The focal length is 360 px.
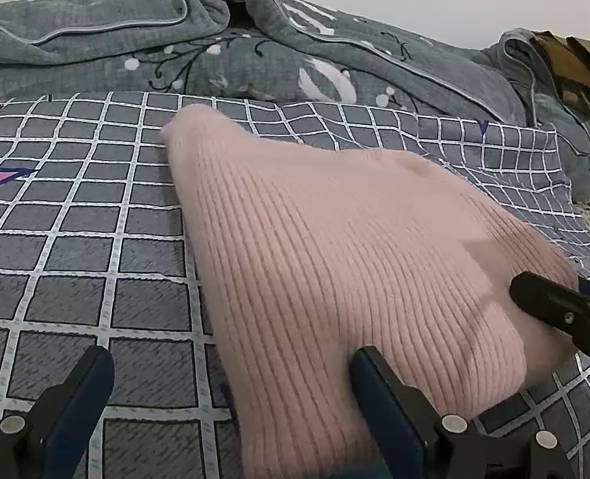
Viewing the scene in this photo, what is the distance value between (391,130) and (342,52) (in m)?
0.142

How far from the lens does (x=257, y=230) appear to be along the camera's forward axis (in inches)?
5.86

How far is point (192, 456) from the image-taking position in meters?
0.107

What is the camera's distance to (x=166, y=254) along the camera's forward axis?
193 mm

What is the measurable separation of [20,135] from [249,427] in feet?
1.139

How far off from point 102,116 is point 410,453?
39.0cm

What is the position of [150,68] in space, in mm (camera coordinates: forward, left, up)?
(406, 179, 228)

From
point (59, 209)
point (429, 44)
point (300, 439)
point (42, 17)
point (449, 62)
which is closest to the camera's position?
point (300, 439)

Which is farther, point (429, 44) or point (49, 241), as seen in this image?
point (429, 44)

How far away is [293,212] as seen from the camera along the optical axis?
6.34 inches

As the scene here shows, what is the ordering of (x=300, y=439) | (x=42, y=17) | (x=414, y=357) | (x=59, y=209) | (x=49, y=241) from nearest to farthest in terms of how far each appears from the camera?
(x=300, y=439), (x=414, y=357), (x=49, y=241), (x=59, y=209), (x=42, y=17)

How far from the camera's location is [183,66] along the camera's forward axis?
0.419 m

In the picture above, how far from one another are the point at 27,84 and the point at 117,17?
0.516ft

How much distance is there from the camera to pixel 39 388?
10.6cm

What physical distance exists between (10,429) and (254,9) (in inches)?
21.06

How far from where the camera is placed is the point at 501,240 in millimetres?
184

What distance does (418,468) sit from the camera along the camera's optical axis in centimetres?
6.5

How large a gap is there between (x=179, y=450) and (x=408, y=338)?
0.299ft

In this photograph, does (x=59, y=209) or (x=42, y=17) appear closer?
(x=59, y=209)

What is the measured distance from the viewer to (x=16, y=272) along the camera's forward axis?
14.8 cm

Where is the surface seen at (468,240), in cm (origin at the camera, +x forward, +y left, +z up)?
(17.8, -9.4, 0.0)

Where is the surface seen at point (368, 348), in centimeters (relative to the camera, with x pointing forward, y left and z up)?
(10.8, -2.4, -3.3)
